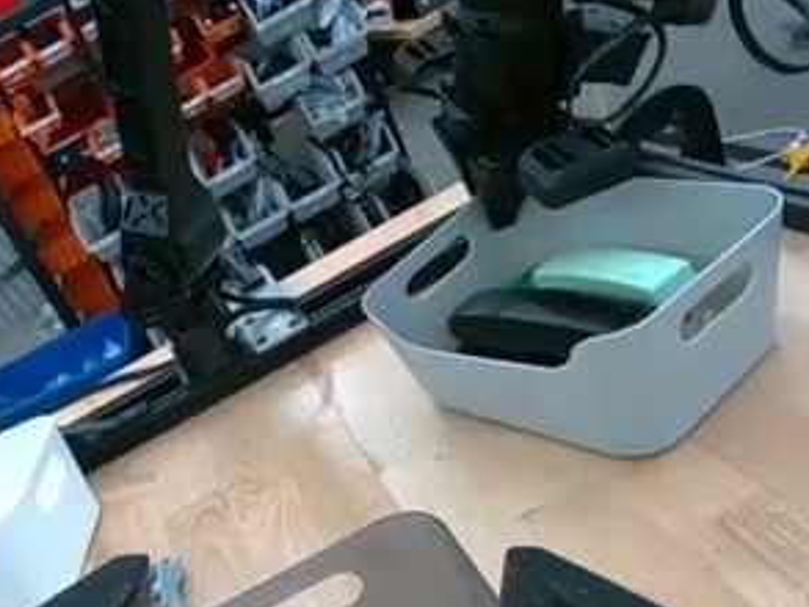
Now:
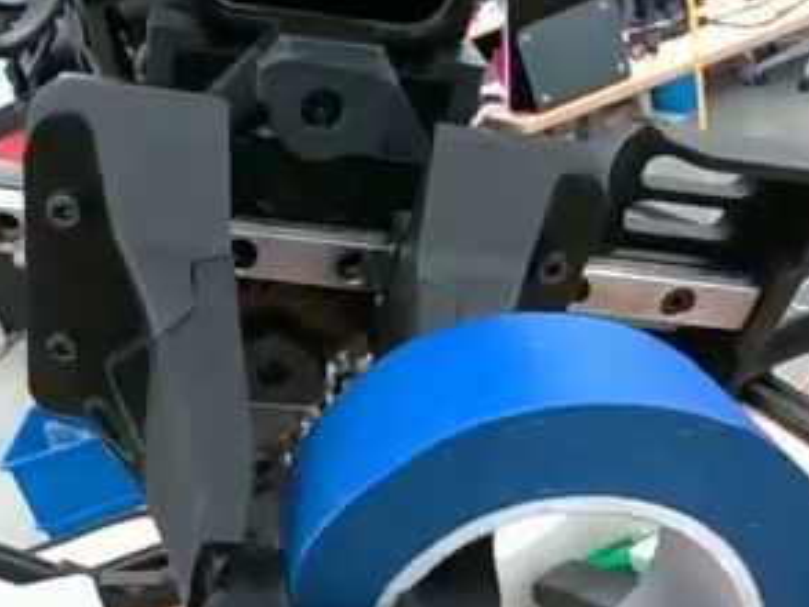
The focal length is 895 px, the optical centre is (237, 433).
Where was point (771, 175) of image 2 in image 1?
moved
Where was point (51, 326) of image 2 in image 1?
moved
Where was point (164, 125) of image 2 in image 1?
out of view
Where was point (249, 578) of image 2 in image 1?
on the gripper
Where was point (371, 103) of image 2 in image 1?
out of view
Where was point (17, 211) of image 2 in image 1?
out of view
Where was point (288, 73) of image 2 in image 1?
out of view
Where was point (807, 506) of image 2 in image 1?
moved
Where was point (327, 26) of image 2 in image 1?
out of view
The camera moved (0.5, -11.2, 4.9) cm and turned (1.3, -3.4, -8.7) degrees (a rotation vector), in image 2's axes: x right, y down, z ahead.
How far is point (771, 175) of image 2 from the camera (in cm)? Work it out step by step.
Same point in image 1: it moved, so can't triangulate
Depth by eye ≈ 15.8 cm
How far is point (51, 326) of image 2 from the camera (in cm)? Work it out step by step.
Same point in image 1: it moved, so can't triangulate
Depth by eye ≈ 14.7 cm
